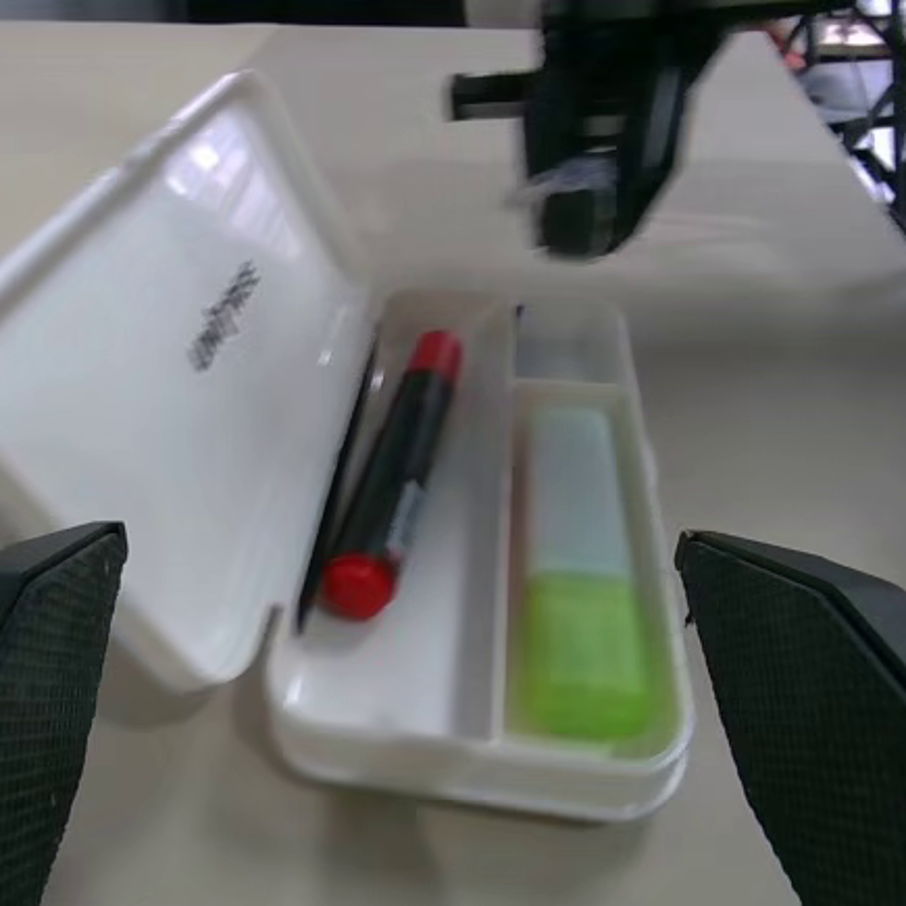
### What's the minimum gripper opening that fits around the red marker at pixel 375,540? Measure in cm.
1.7

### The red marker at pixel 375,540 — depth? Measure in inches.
7.9

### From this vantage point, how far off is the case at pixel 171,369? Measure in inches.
7.4

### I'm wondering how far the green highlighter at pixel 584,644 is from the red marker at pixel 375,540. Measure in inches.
2.2

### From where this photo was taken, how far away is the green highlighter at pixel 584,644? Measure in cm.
17.6

